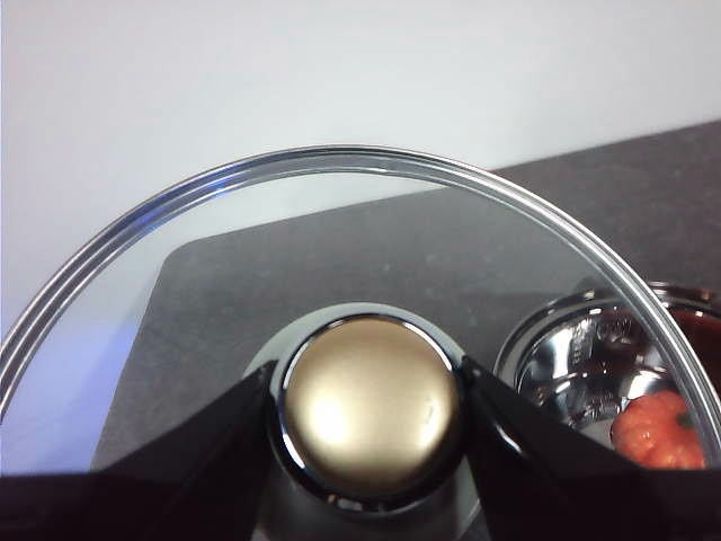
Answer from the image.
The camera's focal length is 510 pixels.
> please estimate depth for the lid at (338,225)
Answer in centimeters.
85.4
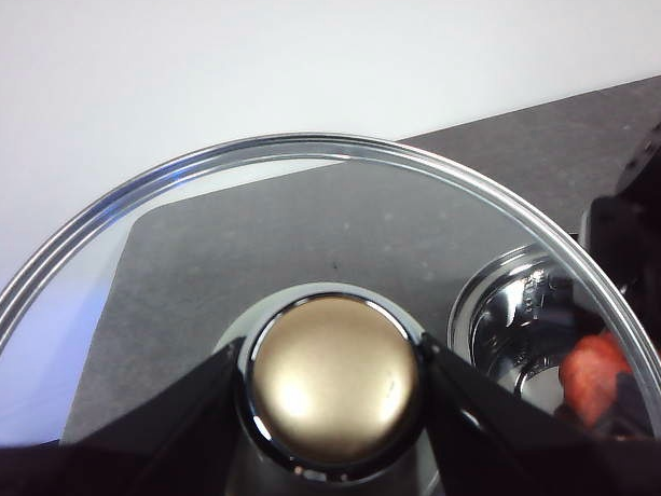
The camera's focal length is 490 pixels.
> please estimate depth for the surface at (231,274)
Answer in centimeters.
71.3
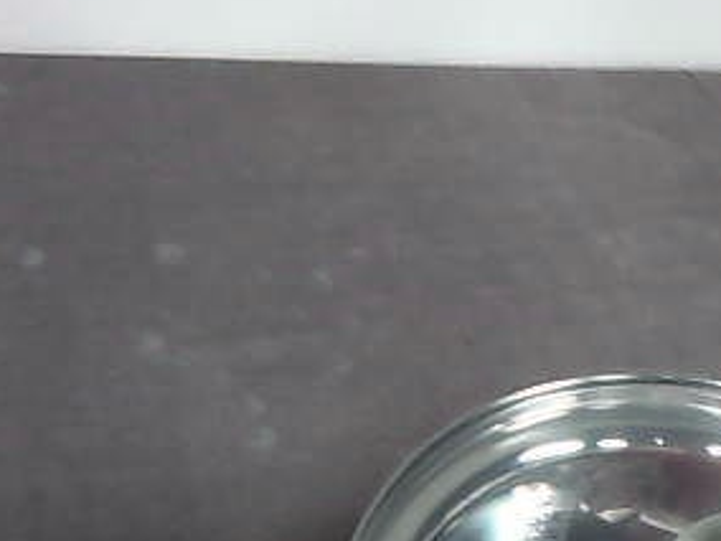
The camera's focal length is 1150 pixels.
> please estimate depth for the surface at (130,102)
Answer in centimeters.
74.9
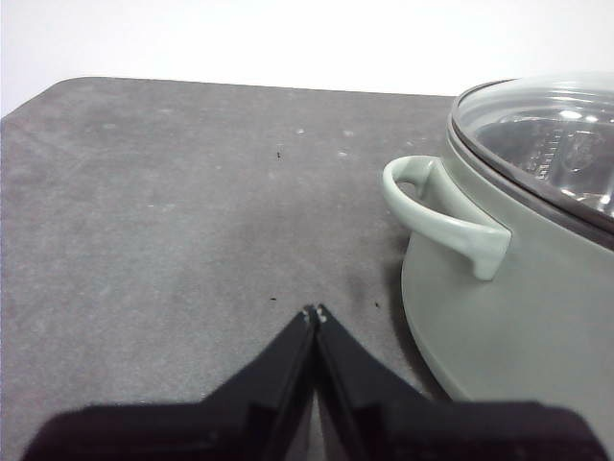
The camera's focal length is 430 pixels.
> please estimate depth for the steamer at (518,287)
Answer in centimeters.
17.6
